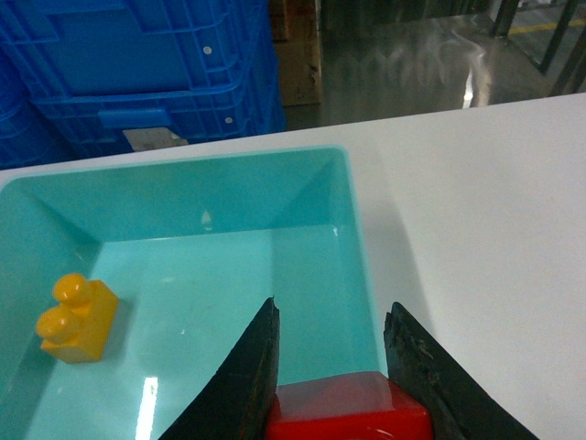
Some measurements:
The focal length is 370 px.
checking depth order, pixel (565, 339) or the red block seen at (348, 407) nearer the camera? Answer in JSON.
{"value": "red block seen at (348, 407)"}
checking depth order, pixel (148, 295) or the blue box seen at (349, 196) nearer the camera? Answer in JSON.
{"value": "blue box seen at (349, 196)"}
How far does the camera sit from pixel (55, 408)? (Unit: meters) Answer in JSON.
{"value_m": 0.294}
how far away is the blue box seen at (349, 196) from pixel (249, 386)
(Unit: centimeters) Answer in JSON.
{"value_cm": 22.7}
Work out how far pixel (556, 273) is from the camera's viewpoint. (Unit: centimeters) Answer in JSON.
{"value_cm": 33.5}
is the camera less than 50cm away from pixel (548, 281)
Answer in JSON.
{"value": true}
